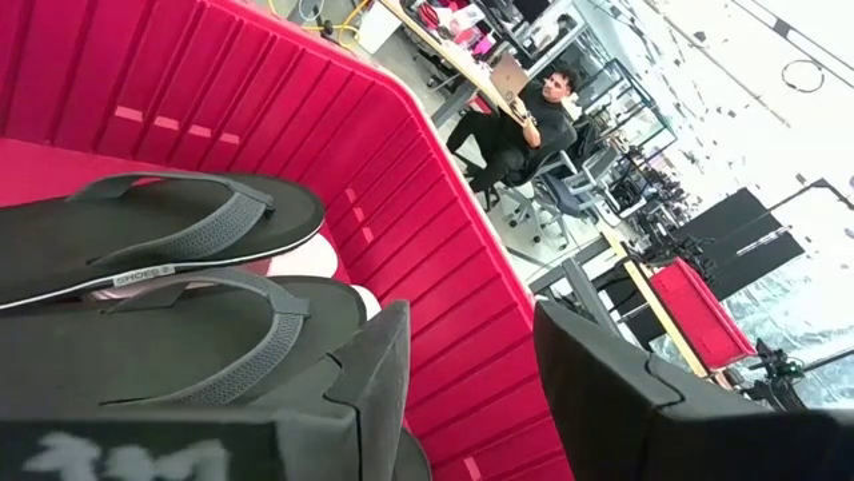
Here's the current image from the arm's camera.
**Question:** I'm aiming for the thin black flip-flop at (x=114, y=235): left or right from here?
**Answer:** left

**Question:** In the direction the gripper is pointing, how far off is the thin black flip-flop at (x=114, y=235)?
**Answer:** 8.2 inches

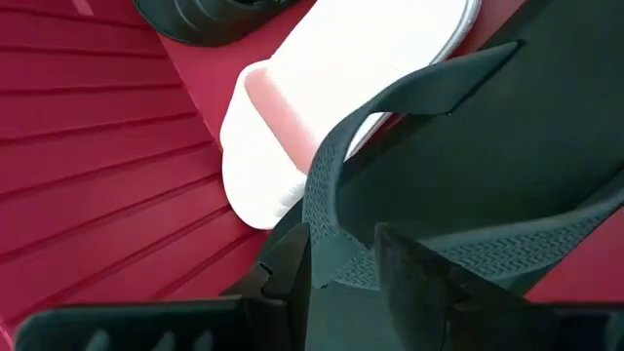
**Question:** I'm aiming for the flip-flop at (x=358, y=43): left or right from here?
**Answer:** right

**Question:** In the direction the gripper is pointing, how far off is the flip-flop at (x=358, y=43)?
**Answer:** 4.2 inches

